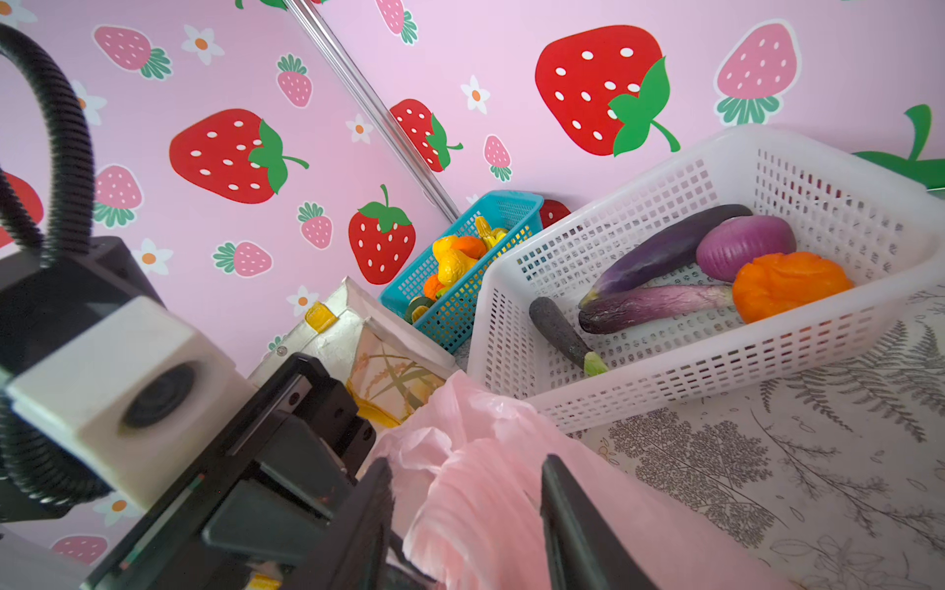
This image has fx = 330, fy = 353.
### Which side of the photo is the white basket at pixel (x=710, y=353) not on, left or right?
Left

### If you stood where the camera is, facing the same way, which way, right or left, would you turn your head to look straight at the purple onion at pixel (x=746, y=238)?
Right

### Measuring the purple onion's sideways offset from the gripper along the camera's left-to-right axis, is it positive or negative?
Positive

